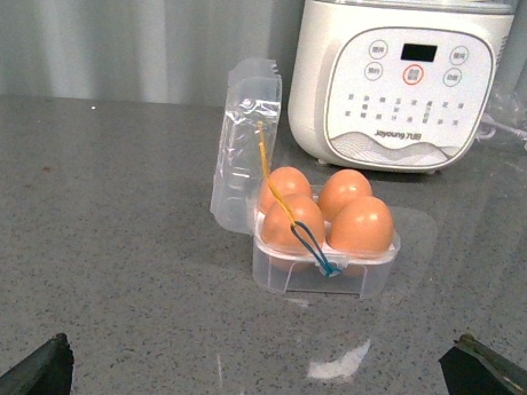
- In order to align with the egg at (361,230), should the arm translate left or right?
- Right.
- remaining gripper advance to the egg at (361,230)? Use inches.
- 7.3 in.
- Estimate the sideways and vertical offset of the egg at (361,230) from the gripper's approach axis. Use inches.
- 3.3 in right; 2.5 in down.
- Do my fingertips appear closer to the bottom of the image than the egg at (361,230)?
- Yes.
